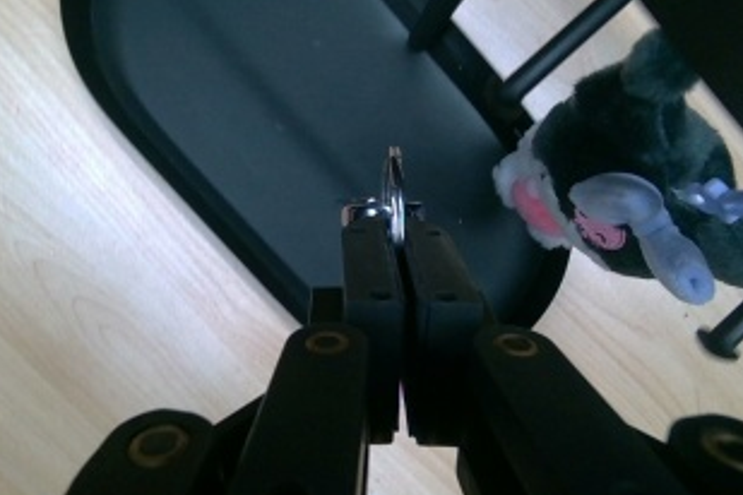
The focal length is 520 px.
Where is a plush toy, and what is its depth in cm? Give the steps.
Pixel: (611, 176)
Opposite edges: (570, 97), (711, 297)
Apparent size = sqrt((711 - 570)**2 + (297 - 97)**2) = 245 px
Actual size ~ 7.4 cm
Depth = focal length * actual size / apparent size = 520 * 7.4 / 245 = 15.7 cm
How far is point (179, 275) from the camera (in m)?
0.29
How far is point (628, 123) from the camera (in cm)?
14.6
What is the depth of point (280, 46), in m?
0.28
